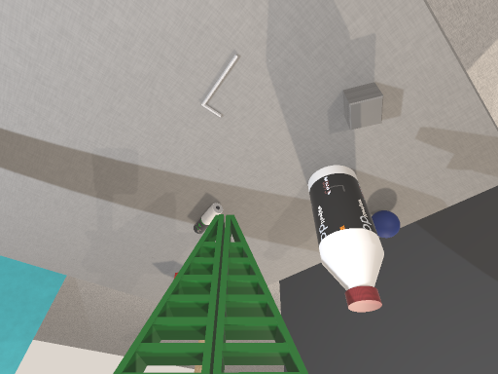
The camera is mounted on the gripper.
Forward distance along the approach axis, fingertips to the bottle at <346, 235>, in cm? The bottle at <346, 235> is 7.3 cm ahead.
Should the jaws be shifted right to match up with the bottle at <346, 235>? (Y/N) Y.
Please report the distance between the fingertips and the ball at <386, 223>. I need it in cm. Close to 30.8 cm.
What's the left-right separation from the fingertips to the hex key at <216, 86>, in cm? From here, 1.9 cm to the left.
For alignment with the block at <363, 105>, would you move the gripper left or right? From what I can see, right.
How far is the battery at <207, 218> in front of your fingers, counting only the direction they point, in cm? 17.1 cm more.
